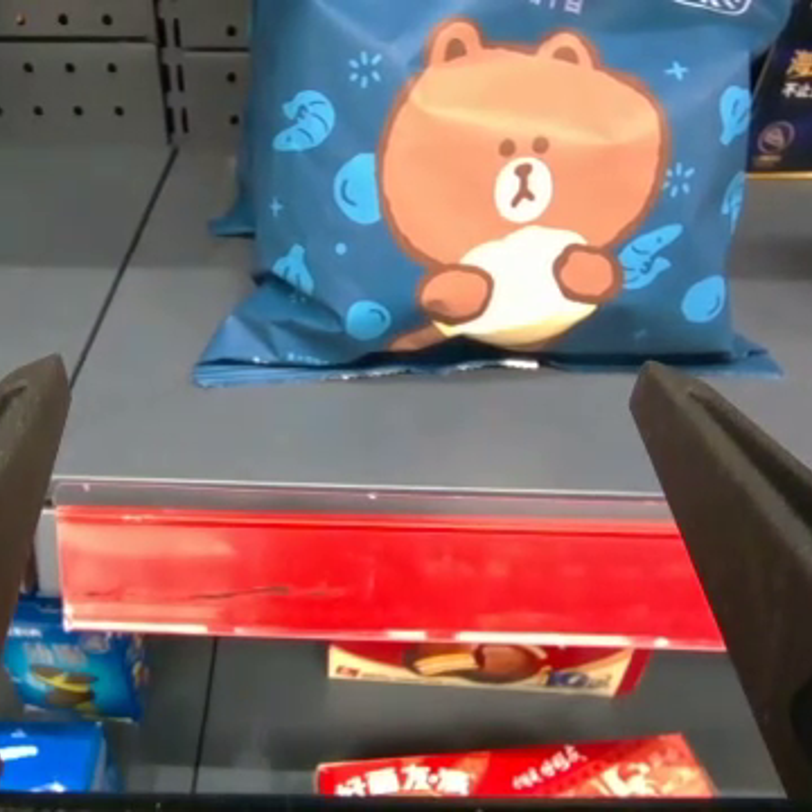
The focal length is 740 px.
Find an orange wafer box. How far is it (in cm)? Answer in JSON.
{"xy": [646, 768], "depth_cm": 47.7}
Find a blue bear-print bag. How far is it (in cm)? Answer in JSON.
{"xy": [495, 145], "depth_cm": 26.1}
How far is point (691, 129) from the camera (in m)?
0.236
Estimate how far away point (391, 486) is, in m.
0.232
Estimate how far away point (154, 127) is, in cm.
47.3
